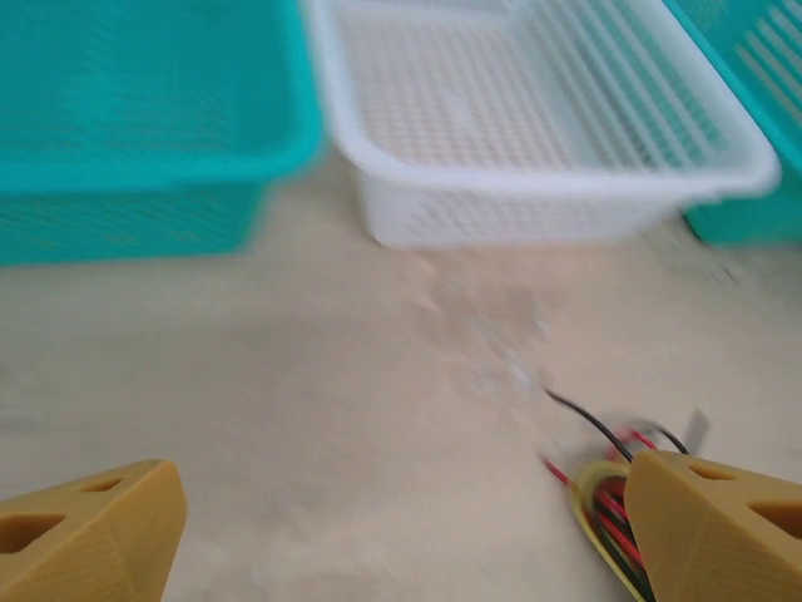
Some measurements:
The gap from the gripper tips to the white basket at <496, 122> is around 37.1 centimeters.
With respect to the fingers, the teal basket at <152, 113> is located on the left.
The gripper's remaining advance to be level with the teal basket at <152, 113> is 28.8 centimeters.
